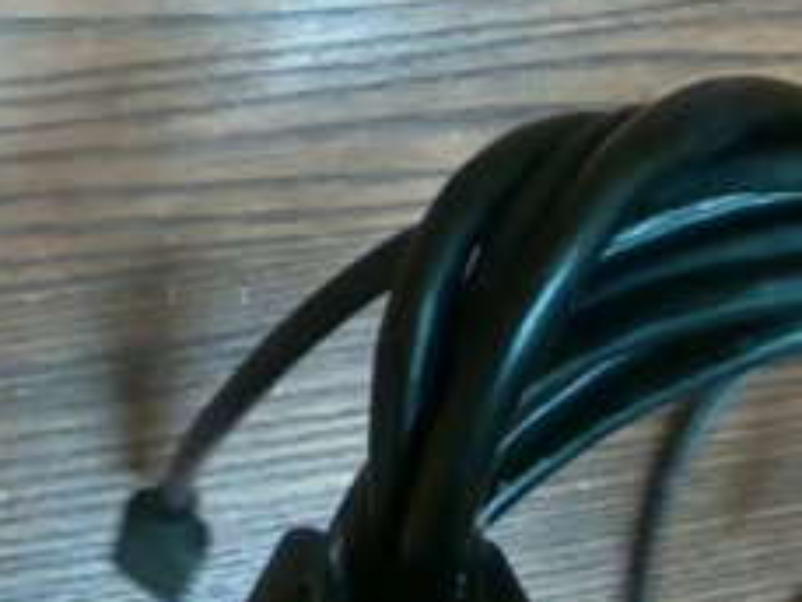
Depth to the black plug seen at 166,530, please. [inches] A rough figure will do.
8 in
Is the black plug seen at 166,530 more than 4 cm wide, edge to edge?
no
